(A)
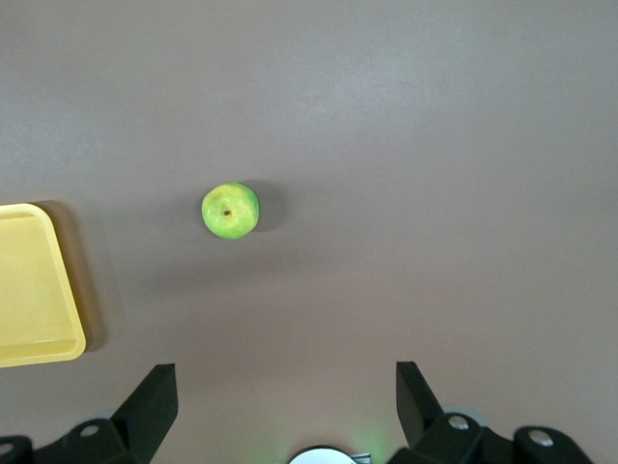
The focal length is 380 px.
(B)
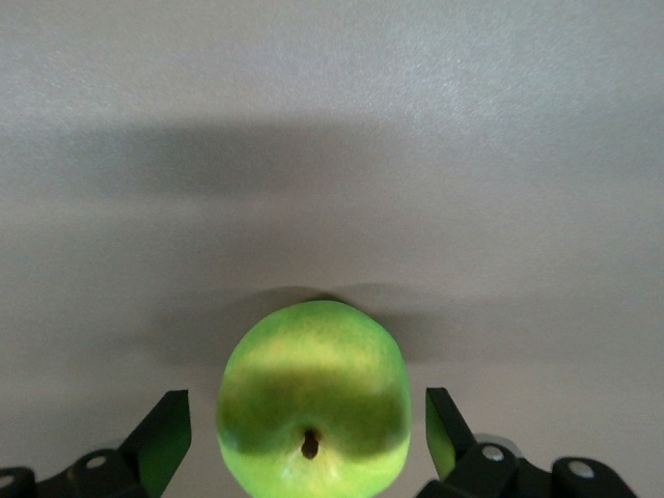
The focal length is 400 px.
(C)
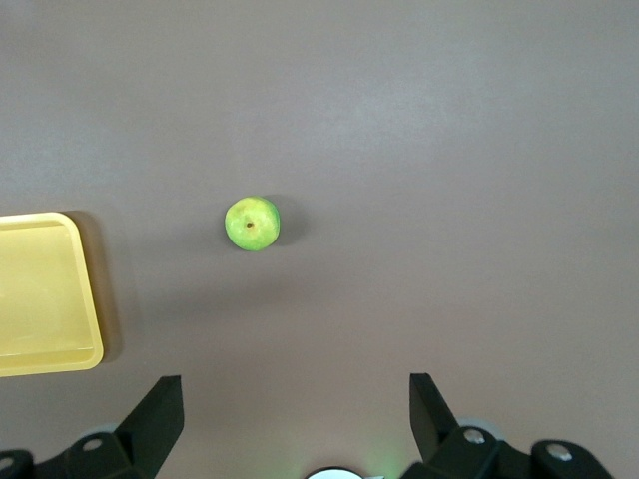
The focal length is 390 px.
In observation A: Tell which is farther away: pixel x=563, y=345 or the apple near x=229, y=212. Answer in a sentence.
Of pixel x=563, y=345 and the apple near x=229, y=212, the more remote from the camera is pixel x=563, y=345.
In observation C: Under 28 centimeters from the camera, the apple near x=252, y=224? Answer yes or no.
no
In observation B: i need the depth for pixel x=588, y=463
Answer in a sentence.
Seen from the camera, pixel x=588, y=463 lies at a depth of 9.5 centimeters.
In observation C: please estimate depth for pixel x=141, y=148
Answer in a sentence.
The photo places pixel x=141, y=148 at a depth of 59.5 centimeters.
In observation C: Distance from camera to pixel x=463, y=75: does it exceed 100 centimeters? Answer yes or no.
no
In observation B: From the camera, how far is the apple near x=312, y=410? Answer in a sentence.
Looking through the camera, the apple near x=312, y=410 is about 13.5 centimeters away.
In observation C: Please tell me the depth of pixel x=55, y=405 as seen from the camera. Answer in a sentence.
Pixel x=55, y=405 appears at a camera distance of 68.1 centimeters.
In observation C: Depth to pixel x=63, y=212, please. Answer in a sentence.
Pixel x=63, y=212 sits 61.3 centimeters from the camera.
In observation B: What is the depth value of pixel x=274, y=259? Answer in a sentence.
Relative to the camera, pixel x=274, y=259 sits at a depth of 18.9 centimeters.
